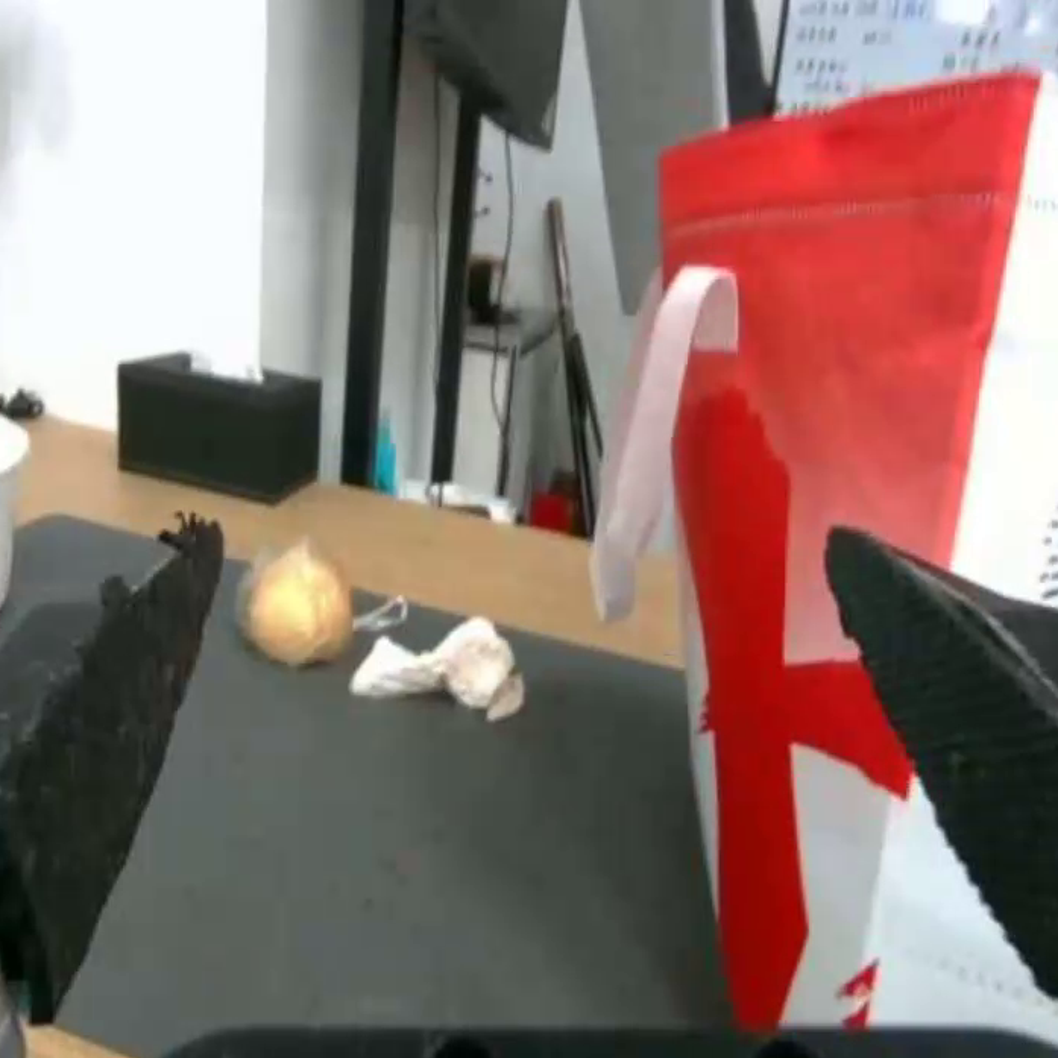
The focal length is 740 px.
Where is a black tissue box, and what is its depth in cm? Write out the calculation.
Position in the image: (208, 430)
Opposite edges: (118, 407), (318, 446)
Apparent span = sqrt((318 - 118)^2 + (446 - 407)^2) = 204 px
Physical span ≈ 22.7 cm
Depth = focal length * physical span / apparent span = 740 * 22.7 / 204 = 82.3 cm
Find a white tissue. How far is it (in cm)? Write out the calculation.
Position in the image: (471, 665)
Opposite edges: (372, 648), (517, 674)
Apparent span = sqrt((517 - 372)^2 + (674 - 648)^2) = 147 px
Physical span ≈ 10.6 cm
Depth = focal length * physical span / apparent span = 740 * 10.6 / 147 = 53.4 cm
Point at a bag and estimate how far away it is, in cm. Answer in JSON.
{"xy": [917, 339], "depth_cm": 22.7}
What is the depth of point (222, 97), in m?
0.88
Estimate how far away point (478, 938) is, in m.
0.36
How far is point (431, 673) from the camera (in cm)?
52.4
